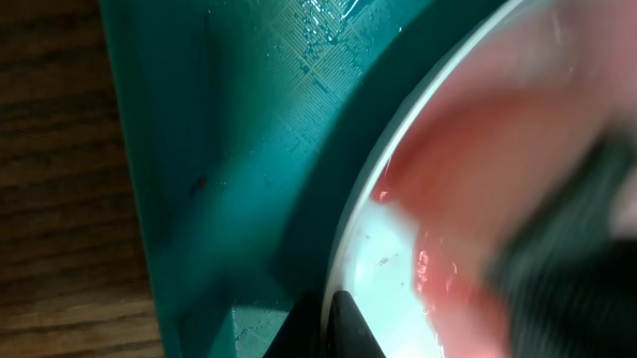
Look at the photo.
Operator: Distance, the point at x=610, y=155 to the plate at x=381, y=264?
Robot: 0.070 m.
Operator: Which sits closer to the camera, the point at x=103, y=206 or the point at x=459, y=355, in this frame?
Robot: The point at x=103, y=206.
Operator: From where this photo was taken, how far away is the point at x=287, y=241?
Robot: 0.089 m.
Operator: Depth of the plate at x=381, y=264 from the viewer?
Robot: 0.093 m.
